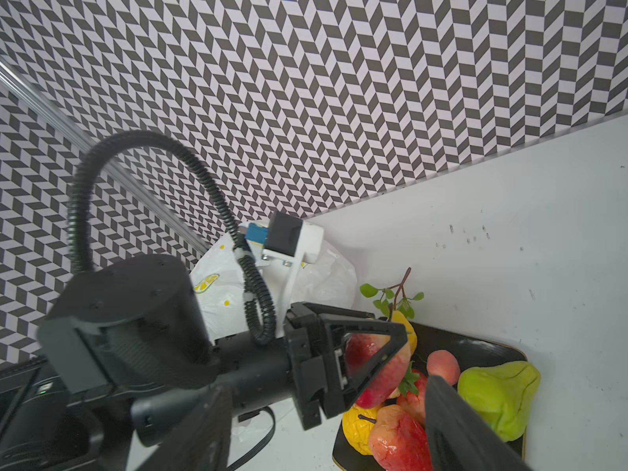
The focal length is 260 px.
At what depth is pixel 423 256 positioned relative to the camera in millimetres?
463

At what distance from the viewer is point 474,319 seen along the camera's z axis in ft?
1.201

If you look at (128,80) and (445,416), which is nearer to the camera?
(445,416)

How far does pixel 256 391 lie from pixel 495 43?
599 millimetres

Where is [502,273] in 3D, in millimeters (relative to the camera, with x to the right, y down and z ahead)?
(270, 51, 386)

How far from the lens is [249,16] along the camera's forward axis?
46.6 centimetres

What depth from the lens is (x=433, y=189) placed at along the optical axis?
1.813 feet

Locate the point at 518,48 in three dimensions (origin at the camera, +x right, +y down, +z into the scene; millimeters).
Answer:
(343, -295, 456)

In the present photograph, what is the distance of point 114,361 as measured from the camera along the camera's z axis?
12.9cm

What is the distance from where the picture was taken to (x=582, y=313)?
31.8 cm

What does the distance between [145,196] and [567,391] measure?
0.962 meters

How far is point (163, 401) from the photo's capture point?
163mm

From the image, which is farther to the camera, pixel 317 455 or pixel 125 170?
pixel 125 170

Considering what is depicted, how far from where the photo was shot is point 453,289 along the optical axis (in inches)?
15.93

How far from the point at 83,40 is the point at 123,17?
0.125 meters

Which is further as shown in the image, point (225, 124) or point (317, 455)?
point (225, 124)

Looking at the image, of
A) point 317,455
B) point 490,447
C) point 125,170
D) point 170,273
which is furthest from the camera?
point 125,170

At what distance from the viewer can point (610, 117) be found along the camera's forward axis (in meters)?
0.459

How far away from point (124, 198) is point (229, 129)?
0.404 m

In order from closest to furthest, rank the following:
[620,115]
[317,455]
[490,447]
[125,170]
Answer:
[490,447]
[317,455]
[620,115]
[125,170]

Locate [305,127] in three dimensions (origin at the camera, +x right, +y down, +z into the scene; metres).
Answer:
(-0.020, -0.229, 0.601)

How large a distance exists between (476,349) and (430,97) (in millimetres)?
434

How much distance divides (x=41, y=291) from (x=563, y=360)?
0.956 m
